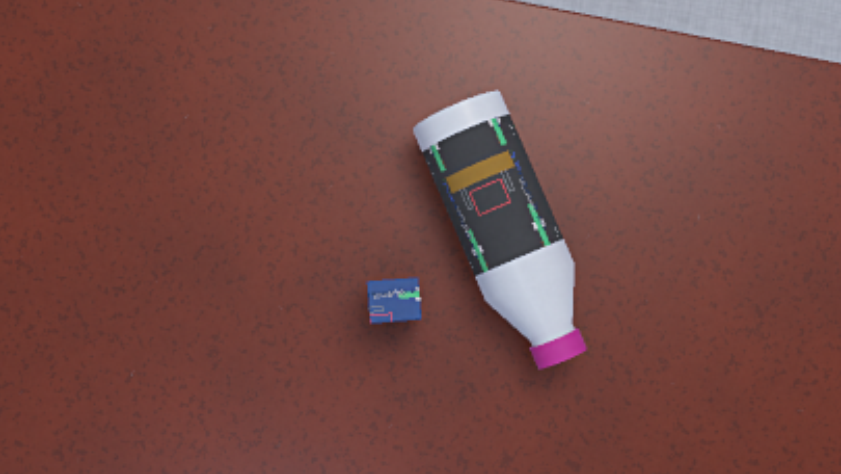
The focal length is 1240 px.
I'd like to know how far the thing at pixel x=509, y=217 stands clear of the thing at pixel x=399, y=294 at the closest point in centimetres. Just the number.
3.2

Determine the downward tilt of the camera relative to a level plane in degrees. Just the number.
86

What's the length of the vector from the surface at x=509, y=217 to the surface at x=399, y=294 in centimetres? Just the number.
7.5

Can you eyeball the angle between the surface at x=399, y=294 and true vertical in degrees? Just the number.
90

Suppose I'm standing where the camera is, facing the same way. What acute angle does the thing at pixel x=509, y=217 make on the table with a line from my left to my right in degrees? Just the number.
67

